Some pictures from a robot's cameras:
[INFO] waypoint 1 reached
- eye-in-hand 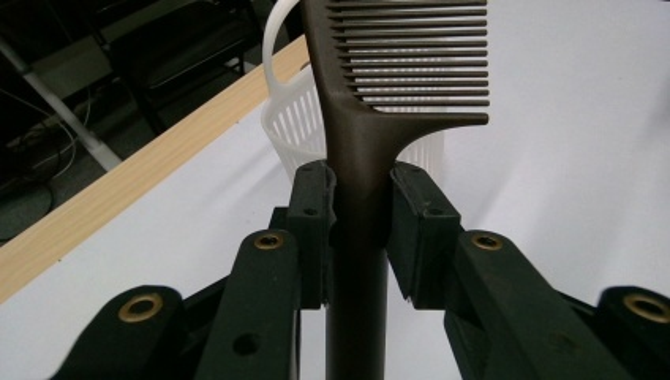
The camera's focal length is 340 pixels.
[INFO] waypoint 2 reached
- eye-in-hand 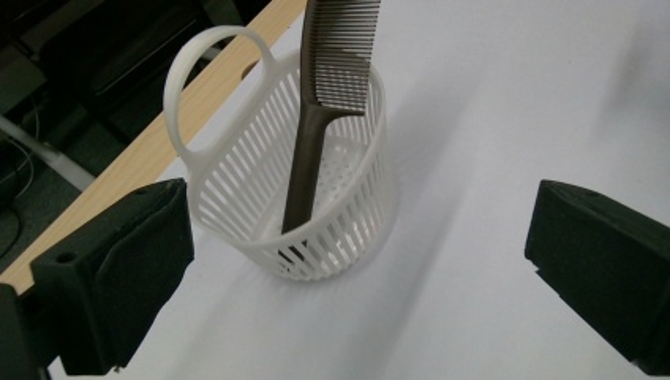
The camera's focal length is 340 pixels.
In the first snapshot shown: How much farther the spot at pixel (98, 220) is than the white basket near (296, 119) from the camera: 0.088 m.
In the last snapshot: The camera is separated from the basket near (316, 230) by 0.170 m.
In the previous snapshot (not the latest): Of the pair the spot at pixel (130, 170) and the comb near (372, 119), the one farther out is the spot at pixel (130, 170).
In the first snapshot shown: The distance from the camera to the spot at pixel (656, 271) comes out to 0.202 m.
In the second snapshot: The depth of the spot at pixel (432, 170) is 0.270 m.
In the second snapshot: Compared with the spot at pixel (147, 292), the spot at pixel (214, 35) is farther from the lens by 0.101 m.
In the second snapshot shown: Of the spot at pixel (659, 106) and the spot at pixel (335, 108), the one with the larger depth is the spot at pixel (659, 106).
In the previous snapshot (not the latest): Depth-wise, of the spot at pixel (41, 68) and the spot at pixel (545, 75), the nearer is the spot at pixel (545, 75).
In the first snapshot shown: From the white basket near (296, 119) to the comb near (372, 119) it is 0.151 m.
